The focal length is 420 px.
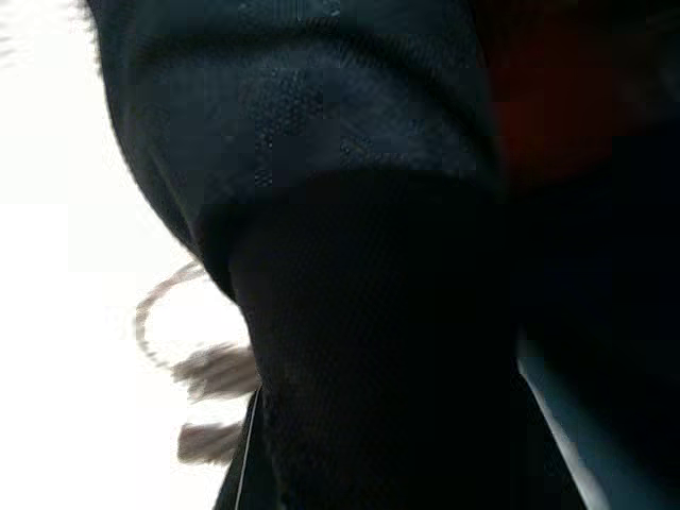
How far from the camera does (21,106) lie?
0.18 meters

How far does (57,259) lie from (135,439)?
0.252ft

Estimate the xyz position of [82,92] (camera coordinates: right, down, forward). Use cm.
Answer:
(-11.5, -7.2, 18.5)

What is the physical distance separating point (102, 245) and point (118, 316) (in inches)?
1.20

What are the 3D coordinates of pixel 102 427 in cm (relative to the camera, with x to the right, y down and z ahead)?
(-8.6, 6.4, 15.0)

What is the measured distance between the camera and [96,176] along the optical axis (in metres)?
0.18

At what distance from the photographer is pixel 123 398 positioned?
15.4 cm

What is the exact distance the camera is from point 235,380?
16.4 centimetres

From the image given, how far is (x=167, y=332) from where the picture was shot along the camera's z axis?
6.49 inches

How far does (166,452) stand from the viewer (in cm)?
15.2

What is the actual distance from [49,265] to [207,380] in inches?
3.07

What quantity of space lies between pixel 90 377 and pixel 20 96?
0.13 m

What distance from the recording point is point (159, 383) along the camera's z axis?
158 millimetres

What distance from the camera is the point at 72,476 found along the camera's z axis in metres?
0.14

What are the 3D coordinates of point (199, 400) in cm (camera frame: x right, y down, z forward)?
(-5.4, 5.7, 16.0)

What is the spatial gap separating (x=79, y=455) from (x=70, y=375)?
28 millimetres

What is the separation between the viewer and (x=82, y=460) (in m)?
0.14

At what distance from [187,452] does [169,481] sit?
0.037ft
